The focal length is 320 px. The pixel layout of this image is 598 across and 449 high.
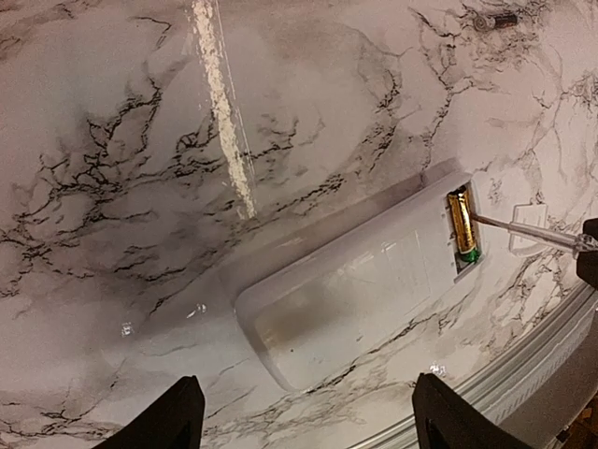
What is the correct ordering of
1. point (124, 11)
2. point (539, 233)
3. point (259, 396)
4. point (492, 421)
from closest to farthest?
1. point (124, 11)
2. point (539, 233)
3. point (259, 396)
4. point (492, 421)

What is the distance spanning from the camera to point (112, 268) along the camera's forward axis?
11.0cm

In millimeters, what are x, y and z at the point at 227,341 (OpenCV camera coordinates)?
(-35, 50, 133)

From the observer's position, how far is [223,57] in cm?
10.6

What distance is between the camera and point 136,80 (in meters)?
0.10

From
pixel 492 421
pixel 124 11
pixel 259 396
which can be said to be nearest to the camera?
pixel 124 11

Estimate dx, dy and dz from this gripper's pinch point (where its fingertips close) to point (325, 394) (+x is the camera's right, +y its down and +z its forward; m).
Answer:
(0.010, 0.038, 0.067)

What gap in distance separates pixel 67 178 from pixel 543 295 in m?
0.34

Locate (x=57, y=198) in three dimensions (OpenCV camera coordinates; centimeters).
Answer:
(-9.6, -1.3, 9.6)

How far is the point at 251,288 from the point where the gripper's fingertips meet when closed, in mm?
48

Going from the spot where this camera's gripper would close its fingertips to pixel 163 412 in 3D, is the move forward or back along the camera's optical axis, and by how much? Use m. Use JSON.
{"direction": "back", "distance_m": 0.025}

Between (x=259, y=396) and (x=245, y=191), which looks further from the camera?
(x=259, y=396)

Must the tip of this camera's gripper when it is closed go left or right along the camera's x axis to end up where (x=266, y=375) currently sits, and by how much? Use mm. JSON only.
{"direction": "left", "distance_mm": 20}

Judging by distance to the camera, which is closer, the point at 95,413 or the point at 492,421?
the point at 95,413

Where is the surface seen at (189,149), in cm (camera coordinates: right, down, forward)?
(-4.3, -3.1, 11.0)

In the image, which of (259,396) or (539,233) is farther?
(259,396)

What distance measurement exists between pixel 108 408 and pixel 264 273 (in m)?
0.11

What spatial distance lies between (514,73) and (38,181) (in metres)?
0.26

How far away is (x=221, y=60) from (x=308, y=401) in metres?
0.17

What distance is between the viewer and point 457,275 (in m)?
0.15

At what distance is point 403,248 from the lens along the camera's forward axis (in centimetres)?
13.0

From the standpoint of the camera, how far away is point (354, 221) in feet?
0.46

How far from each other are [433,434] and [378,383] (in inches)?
3.94

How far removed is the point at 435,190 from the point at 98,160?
0.479 feet

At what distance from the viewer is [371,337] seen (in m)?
0.14

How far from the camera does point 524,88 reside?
0.531ft

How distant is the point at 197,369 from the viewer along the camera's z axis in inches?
5.18
